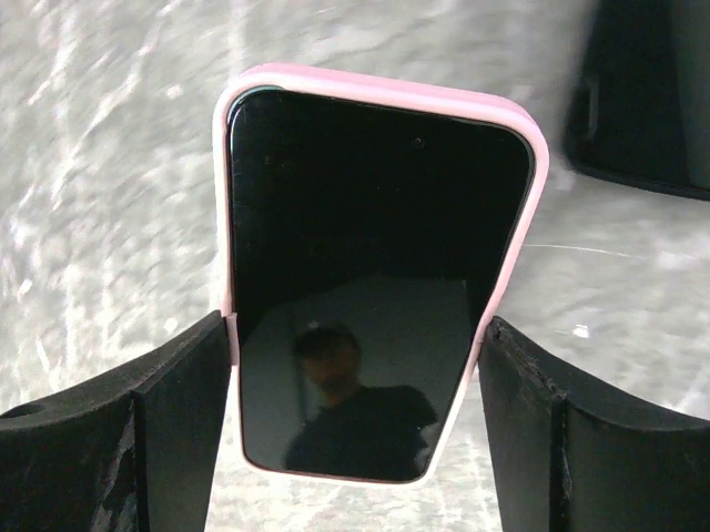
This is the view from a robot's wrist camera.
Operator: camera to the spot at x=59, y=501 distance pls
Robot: It's roughly 6.5 centimeters from the lens.
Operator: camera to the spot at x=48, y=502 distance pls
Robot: It's roughly 6.4 centimeters from the lens.
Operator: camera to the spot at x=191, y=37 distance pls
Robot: It's roughly 22.9 centimeters from the lens.
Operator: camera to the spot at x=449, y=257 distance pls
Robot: It's roughly 11.9 centimeters from the lens.
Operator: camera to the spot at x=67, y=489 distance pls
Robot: It's roughly 6.6 centimeters from the lens.
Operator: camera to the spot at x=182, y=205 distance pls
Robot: It's roughly 26.0 centimeters from the lens.
